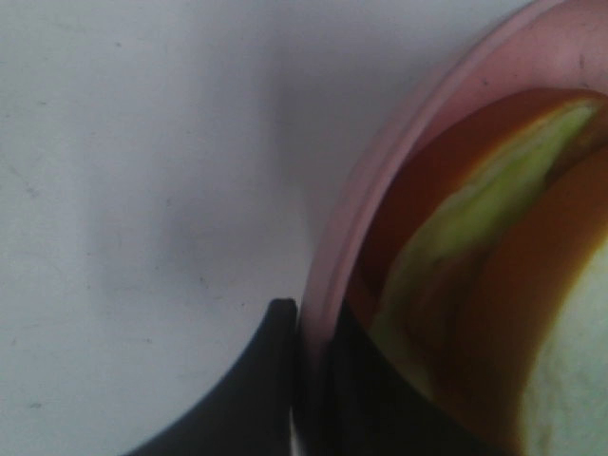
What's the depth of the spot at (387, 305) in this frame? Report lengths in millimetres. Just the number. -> 118
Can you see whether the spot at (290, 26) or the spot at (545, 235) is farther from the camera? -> spot at (290, 26)
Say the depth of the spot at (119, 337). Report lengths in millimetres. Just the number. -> 189
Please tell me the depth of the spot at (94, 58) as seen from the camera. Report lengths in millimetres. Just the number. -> 178
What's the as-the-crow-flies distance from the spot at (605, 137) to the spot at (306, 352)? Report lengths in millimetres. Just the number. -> 90
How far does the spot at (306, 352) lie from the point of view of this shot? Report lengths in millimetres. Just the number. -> 100
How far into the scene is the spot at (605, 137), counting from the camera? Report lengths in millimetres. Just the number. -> 118
